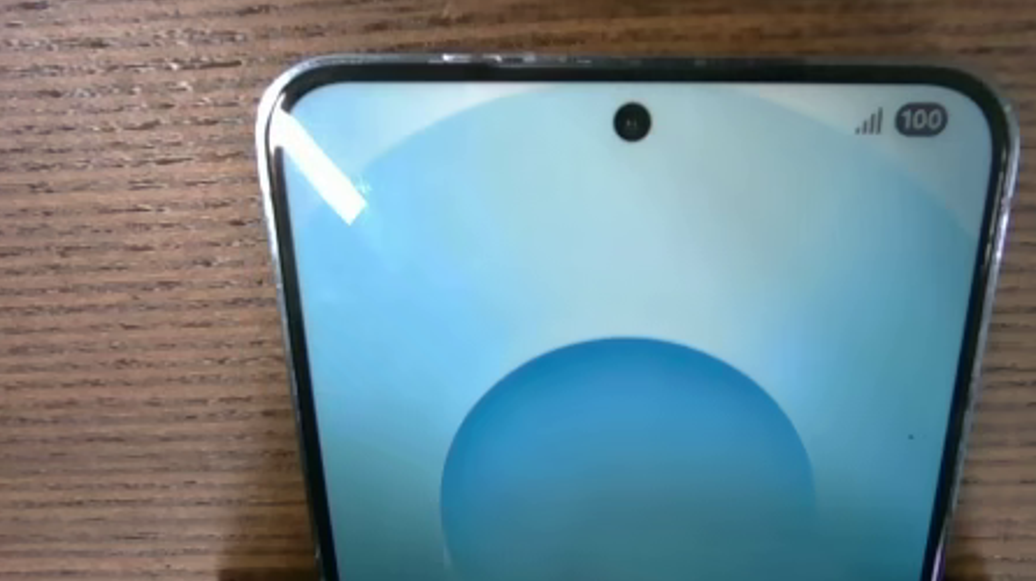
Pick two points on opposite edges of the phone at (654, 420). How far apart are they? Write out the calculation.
Physical size ≈ 7.4 cm
Edge pixels: (298, 420), (965, 420)
Size in pixels = 965 - 298 = 667 px
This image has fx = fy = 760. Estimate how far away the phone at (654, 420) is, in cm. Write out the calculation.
Depth = focal length * physical size / size in pixels = 760 * 7.4 / 667 = 8.4 cm
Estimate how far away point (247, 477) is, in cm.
9.4
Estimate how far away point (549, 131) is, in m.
0.07
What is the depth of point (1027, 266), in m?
0.09
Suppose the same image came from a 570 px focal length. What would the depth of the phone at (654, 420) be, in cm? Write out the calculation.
Depth = focal length * physical size / size in pixels = 570 * 7.4 / 667 = 6.3 cm
